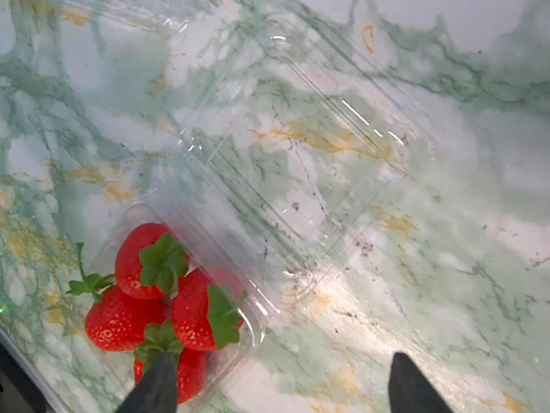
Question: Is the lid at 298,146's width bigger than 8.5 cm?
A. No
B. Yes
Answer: B

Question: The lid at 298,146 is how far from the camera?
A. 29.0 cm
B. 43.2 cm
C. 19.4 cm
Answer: C

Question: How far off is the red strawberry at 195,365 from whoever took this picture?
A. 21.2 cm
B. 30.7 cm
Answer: A

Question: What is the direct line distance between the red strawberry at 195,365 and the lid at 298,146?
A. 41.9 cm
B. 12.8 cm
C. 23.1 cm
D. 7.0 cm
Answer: B

